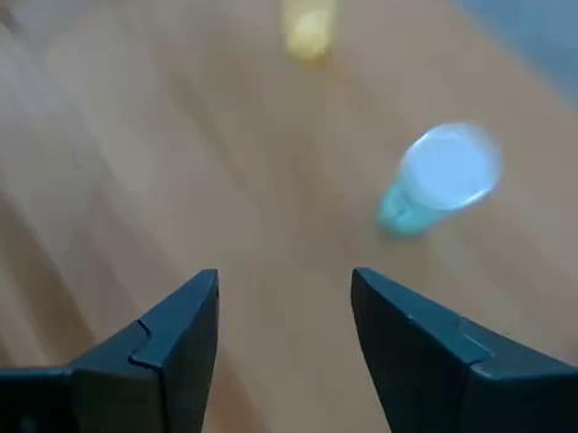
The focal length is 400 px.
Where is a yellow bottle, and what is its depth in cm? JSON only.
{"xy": [308, 14], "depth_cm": 20.2}
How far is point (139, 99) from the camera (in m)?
0.21
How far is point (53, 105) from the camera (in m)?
0.39
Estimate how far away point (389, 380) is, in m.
0.08
